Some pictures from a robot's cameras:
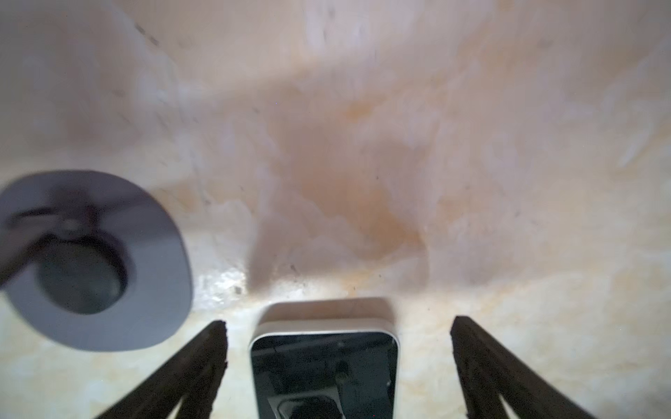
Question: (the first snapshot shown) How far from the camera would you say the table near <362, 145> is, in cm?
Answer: approximately 9.7 cm

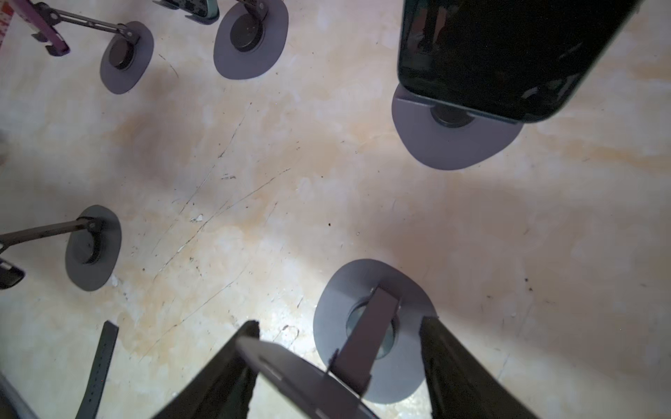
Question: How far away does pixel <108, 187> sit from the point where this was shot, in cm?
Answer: approximately 25.9 cm

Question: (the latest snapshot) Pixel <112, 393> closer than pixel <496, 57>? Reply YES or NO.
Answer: NO

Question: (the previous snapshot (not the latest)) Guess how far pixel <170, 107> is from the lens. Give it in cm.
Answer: approximately 9.0 cm

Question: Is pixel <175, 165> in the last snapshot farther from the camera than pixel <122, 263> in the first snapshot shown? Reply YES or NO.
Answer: YES

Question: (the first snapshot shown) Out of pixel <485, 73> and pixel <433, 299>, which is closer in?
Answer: pixel <485, 73>

